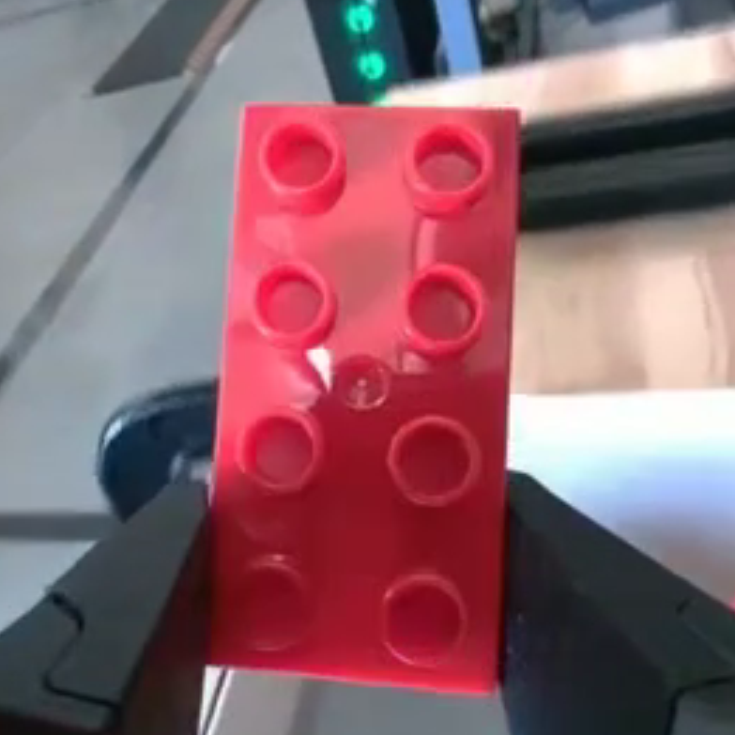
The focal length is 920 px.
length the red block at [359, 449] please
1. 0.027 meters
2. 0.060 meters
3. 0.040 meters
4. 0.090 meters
2
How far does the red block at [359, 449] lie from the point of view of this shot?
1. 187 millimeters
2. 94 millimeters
2
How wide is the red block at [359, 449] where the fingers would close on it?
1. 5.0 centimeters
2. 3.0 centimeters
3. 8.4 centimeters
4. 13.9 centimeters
2
